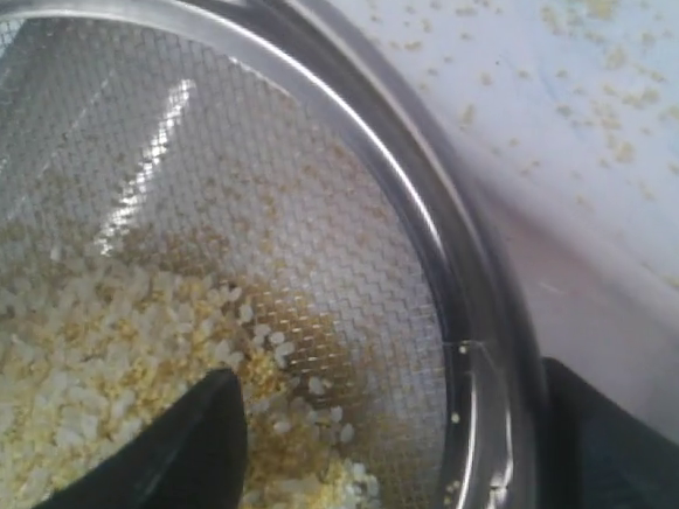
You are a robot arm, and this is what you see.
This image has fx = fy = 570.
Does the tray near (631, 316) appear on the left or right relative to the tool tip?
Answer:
right
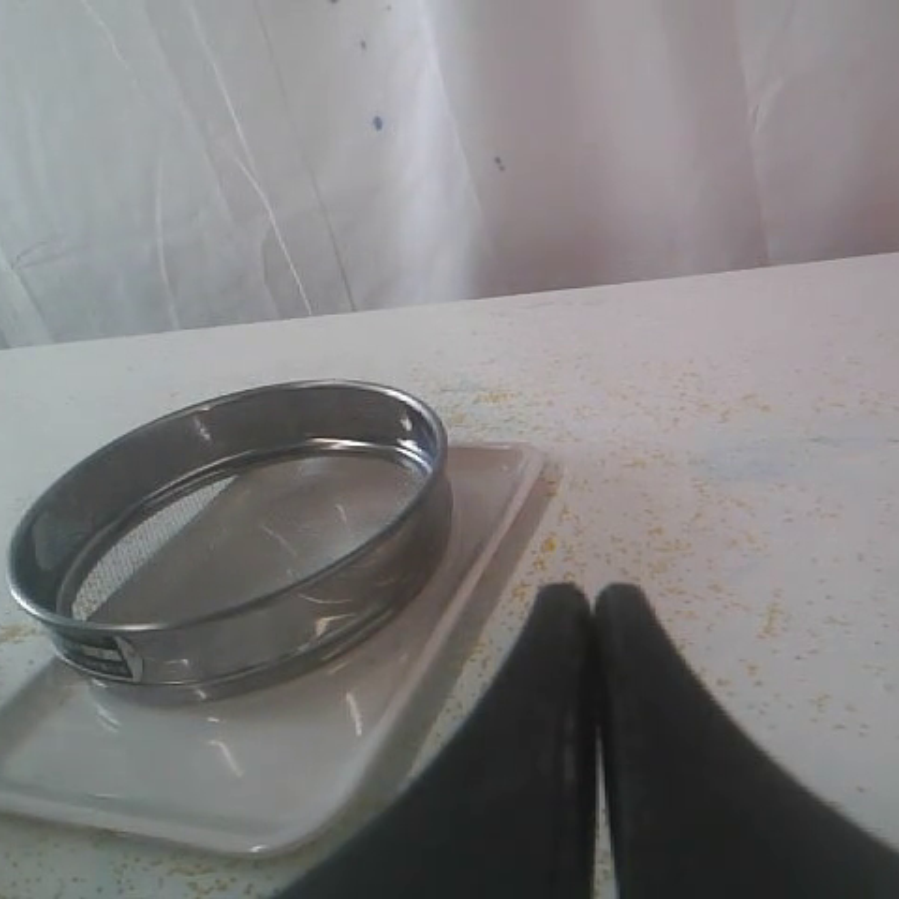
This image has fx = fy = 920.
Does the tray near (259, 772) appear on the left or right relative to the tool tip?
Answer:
left
